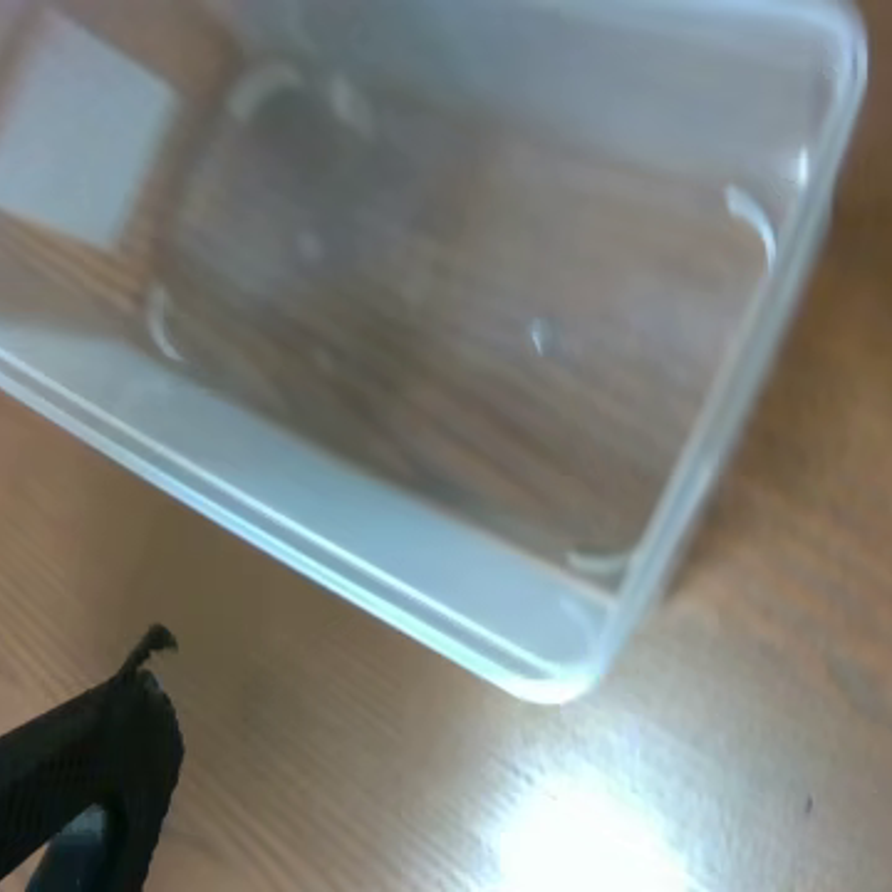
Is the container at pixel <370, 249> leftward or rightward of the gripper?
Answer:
Left
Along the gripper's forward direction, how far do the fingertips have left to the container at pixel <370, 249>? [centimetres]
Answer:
28.0 centimetres
